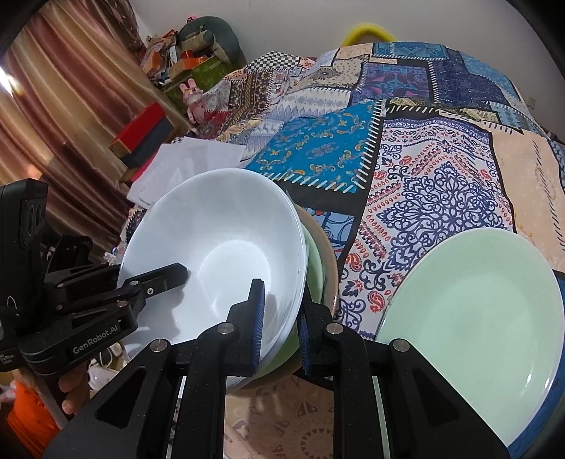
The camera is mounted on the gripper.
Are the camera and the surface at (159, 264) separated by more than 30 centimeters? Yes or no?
No
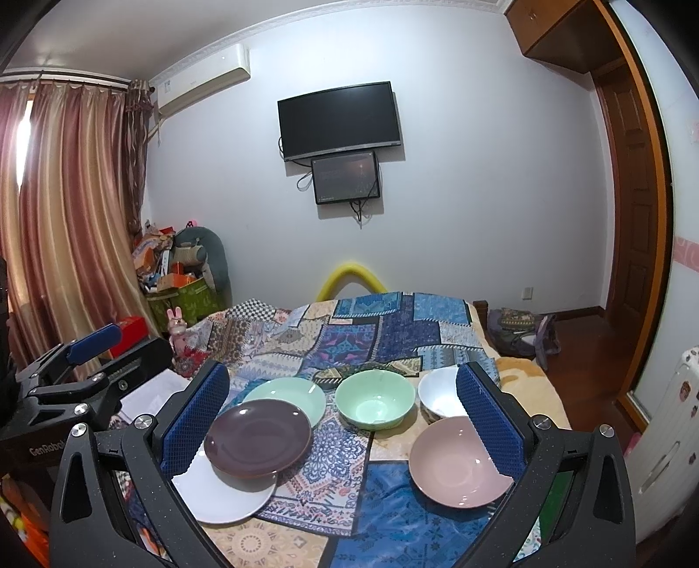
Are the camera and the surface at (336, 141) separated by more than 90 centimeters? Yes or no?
Yes
